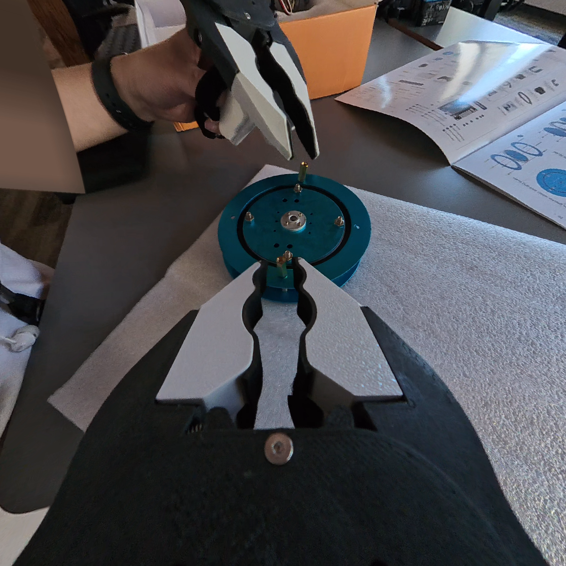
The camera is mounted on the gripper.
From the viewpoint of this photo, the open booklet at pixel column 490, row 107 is 28.3 cm away.
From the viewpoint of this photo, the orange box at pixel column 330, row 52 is 31.4 cm away.
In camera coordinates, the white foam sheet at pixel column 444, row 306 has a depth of 17.2 cm.
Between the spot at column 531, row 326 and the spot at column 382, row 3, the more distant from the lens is the spot at column 382, row 3.
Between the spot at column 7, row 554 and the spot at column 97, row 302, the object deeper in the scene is the spot at column 97, row 302.
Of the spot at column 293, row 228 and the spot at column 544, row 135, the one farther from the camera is the spot at column 544, row 135.
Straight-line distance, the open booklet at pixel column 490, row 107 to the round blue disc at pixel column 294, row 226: 30.7 cm.
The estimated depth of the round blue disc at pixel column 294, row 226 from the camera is 18.4 cm.
